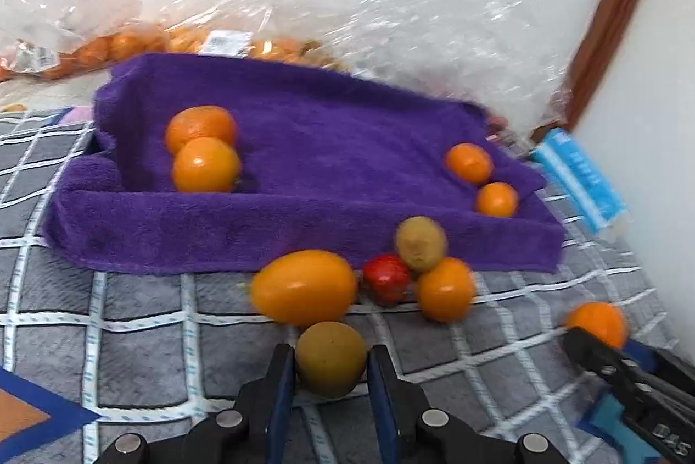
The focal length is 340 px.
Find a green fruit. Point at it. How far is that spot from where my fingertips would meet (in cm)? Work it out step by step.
Where the fingertips would meet: at (329, 357), depth ≈ 13.1 cm
Green fruit: at (330, 358), depth ≈ 10.9 cm
Forward = object depth − fingertip depth = 10.9 − 13.1 = -2.2 cm
Right of the fingertips ≈ 0.1 cm
Down from the fingertips ≈ -0.5 cm
Distance = √(forward² + right² + down²) = √((-2.2)² + 0.1² + (-0.5)²) = 2.3 cm
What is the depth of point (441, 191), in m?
0.247
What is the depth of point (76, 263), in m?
0.118
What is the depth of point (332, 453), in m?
0.107
